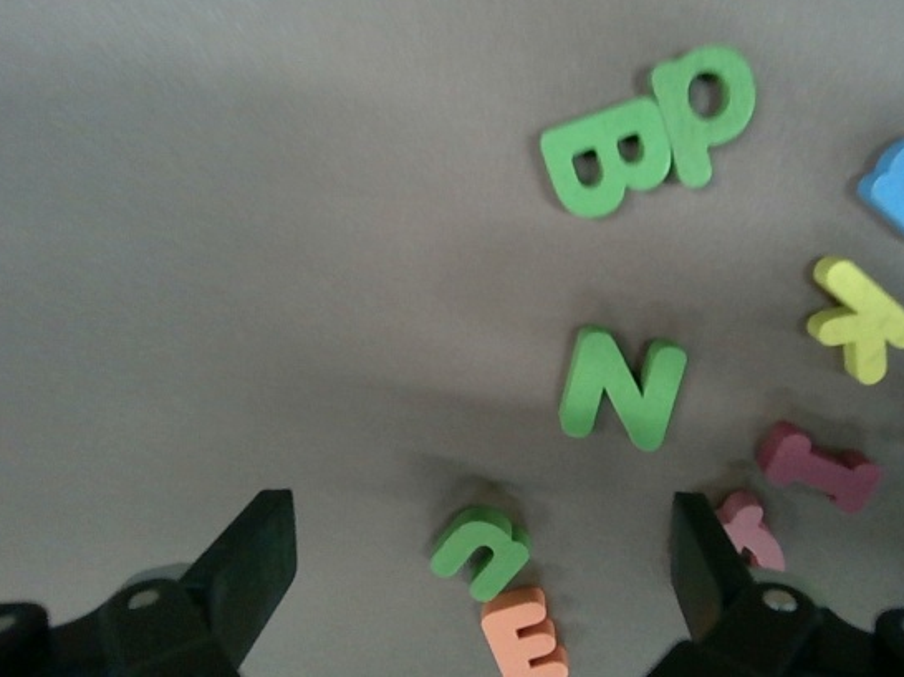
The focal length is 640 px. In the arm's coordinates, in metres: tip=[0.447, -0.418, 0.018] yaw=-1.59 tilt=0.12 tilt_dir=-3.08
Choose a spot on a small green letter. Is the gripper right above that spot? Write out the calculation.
Small green letter: pixel (601, 371)
Where the gripper would land: (487, 475)
Error right in the picture: about 0.032 m
Error up in the picture: about 0.036 m
Picture right, in the arm's axes = (cos(yaw), sin(yaw)) = (cos(-1.59), sin(-1.59)) = (-0.019, -1.000)
Picture up, in the arm's axes = (-sin(yaw), cos(yaw)) = (1.000, -0.019)
Move = error right * picture right + error up * picture up = 0.032 * (-0.019, -1.000) + 0.036 * (1.000, -0.019) = (0.035, -0.033) m
Target = tip + move = (0.447, -0.418) + (0.035, -0.033) = (0.482, -0.451) m
Distance to move = sqrt(0.035^2 + (-0.033)^2) = 0.048 m
Lined up (within 0.02 m)? 0.048 >= 0.02, so no
